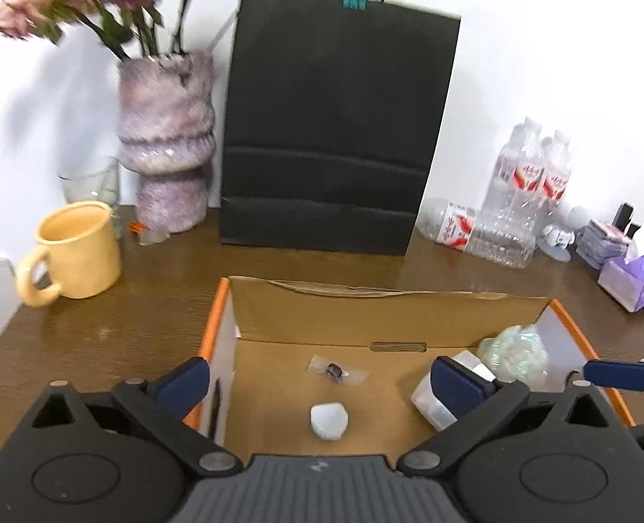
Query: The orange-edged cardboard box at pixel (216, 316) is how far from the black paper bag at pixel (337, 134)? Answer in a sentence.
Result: I'd say 25.8 centimeters.
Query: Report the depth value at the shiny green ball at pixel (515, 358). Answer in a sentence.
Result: I'd estimate 27.1 centimeters.
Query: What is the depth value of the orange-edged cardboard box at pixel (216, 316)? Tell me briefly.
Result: Somewhere near 23.7 centimeters.
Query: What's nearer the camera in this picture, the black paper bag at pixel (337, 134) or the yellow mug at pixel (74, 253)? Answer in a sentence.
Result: The yellow mug is nearer.
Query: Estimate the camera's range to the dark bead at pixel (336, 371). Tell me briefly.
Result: 28.8 centimeters, roughly.
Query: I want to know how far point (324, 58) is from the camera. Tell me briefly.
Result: Looks like 34.2 centimeters.
